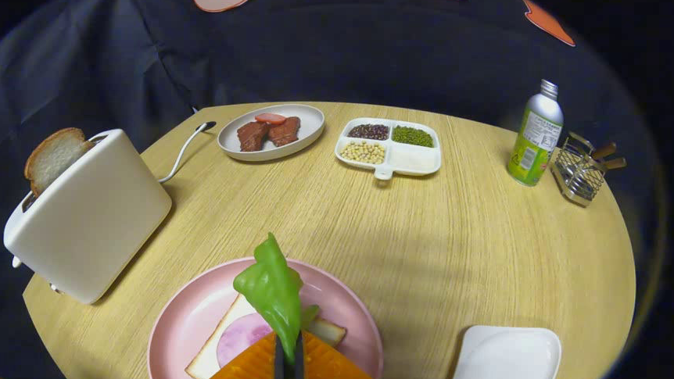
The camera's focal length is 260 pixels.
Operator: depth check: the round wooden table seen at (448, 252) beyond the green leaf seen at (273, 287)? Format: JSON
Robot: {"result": true}
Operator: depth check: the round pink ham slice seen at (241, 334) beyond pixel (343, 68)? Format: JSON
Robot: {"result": false}
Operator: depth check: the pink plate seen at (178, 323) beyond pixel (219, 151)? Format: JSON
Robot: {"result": false}
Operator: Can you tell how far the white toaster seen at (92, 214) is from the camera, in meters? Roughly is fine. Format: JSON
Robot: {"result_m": 0.19}
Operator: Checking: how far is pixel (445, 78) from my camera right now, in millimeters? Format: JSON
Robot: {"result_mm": 520}
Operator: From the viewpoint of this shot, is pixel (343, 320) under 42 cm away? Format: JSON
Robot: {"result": true}
